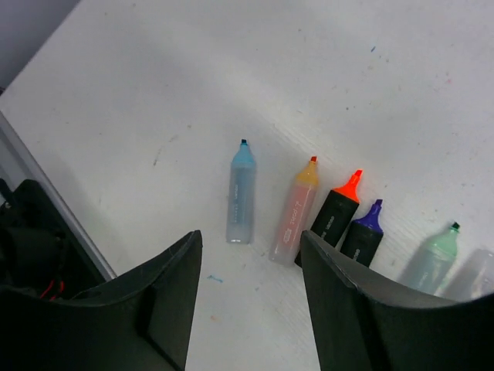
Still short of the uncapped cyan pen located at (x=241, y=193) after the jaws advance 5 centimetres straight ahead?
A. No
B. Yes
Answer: B.
